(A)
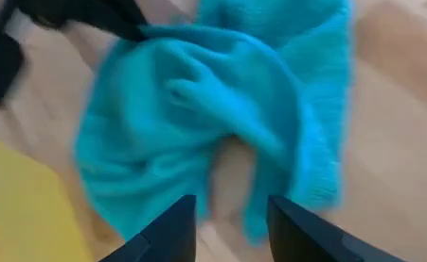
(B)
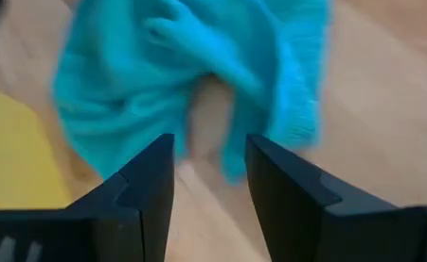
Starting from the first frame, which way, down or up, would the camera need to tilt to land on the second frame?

Down

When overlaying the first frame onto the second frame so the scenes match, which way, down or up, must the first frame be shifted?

Up

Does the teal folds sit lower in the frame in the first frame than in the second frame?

Yes

